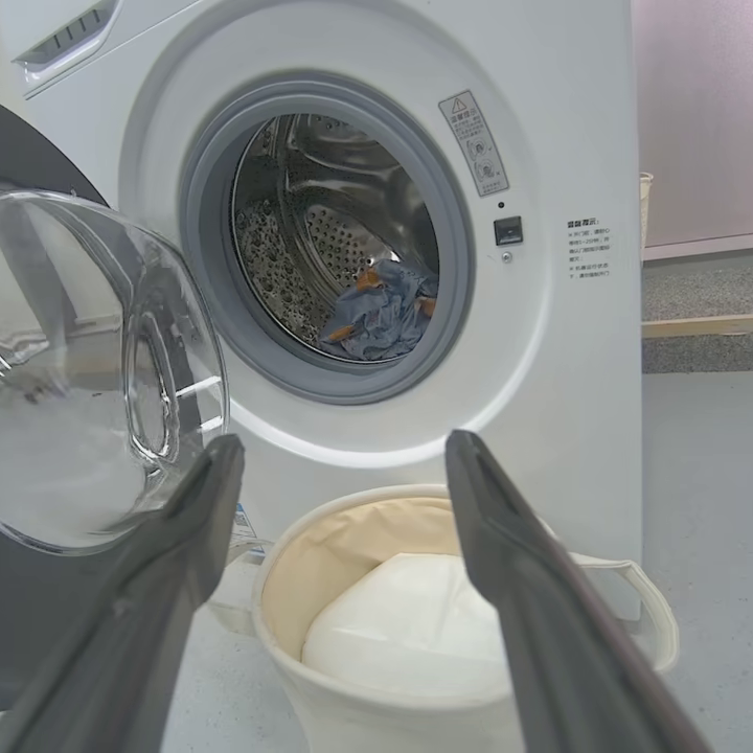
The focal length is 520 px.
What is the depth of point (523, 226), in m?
0.429
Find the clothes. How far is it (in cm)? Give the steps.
Pixel: (385, 315)
Edge pixels: (357, 361), (406, 264)
Span in the image = sqrt((406 - 357)^2 + (361 - 264)^2) = 109 px
Real span ≈ 13.8 cm
Depth = focal length * real span / span in the image = 520 * 13.8 / 109 = 65.8 cm
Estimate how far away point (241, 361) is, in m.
0.652
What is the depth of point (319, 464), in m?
0.655
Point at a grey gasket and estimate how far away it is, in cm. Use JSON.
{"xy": [457, 272], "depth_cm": 47.0}
